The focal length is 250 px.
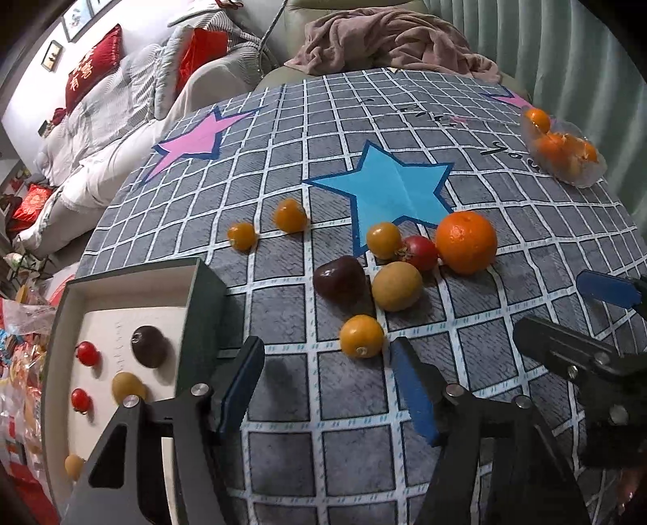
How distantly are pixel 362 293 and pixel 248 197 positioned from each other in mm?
137

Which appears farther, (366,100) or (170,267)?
(366,100)

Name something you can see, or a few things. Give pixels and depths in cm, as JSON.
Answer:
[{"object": "red fruit", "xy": [421, 253], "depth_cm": 13.1}, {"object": "dark plum", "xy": [340, 278], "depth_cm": 12.9}, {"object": "dark box", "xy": [204, 299], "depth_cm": 12.9}, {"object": "tan round fruit", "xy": [397, 286], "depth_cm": 12.1}]

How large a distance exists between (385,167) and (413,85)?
0.881 feet

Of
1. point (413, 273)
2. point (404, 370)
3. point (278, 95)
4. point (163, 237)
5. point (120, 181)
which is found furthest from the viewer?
point (120, 181)

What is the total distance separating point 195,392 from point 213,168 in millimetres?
254

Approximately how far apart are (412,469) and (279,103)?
454mm

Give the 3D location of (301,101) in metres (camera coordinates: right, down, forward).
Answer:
(-0.039, -0.271, 0.316)

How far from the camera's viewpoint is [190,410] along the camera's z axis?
6.2 centimetres

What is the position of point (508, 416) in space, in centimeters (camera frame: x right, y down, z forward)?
(6.2, 4.7, 5.8)

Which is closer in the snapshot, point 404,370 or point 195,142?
point 404,370

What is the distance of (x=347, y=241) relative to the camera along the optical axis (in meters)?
0.17

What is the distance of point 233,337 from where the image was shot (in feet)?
0.46

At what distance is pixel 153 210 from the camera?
0.757 feet

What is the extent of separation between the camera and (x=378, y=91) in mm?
305

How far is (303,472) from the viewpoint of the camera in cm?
9.6

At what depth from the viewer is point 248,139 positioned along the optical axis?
26.6 centimetres

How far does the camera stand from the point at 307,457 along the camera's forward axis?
0.10 m
